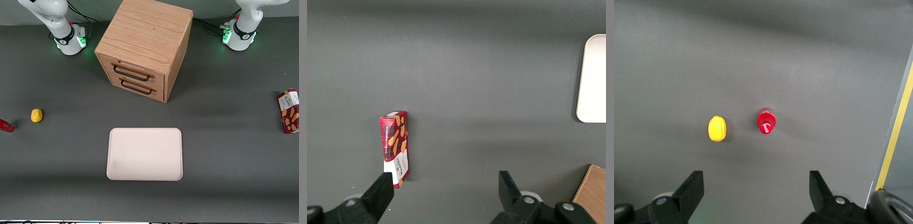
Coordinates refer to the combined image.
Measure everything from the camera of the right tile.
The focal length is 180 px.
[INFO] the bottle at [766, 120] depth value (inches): 16.5
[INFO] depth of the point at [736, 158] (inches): 23.3
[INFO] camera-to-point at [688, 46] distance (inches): 21.4
